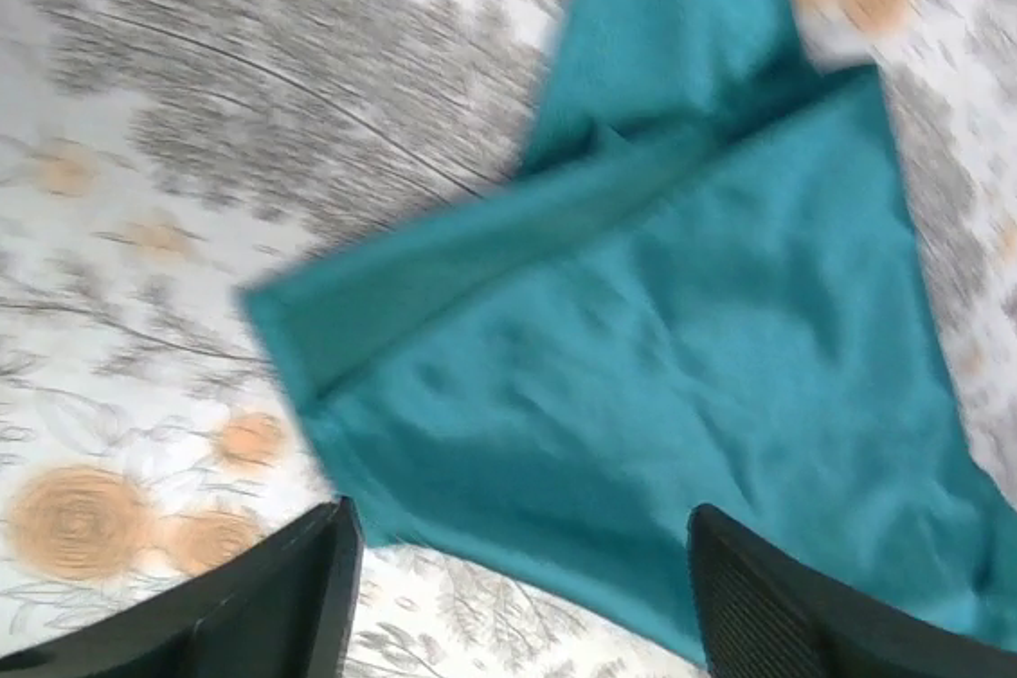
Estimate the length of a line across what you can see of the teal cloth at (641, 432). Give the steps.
Actual span ≈ 21.7 cm
Opposite edges: (420, 543), (924, 291)
Apparent span = sqrt((924 - 420)^2 + (543 - 291)^2) = 563 px
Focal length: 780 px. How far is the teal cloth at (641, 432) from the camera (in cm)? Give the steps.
Distance from the camera = focal length * actual span / apparent span = 780 * 21.7 / 563 = 30.1 cm
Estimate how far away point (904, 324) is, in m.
0.302
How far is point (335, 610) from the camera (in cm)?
12.9
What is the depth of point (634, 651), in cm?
35.0
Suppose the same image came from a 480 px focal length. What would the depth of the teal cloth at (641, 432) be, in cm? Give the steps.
Distance from the camera = focal length * actual span / apparent span = 480 * 21.7 / 563 = 18.5 cm
